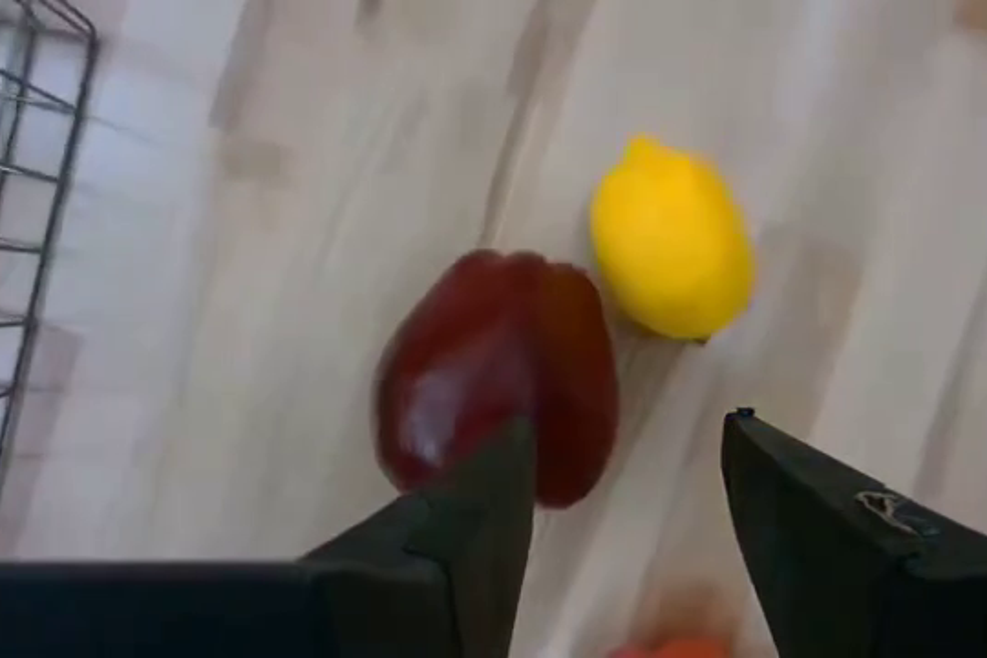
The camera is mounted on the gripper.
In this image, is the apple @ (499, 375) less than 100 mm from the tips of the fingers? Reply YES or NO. YES
